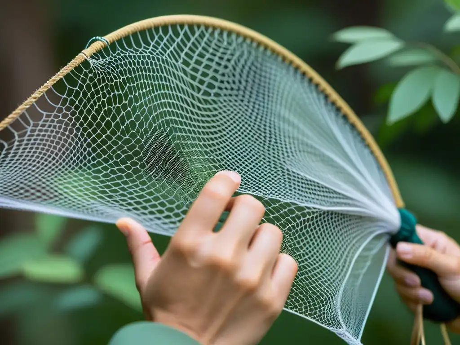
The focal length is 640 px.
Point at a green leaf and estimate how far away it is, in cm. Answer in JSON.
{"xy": [369, 51], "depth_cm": 61.0}
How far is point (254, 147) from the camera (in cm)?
51.6
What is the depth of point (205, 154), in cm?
48.3
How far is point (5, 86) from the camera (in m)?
0.748
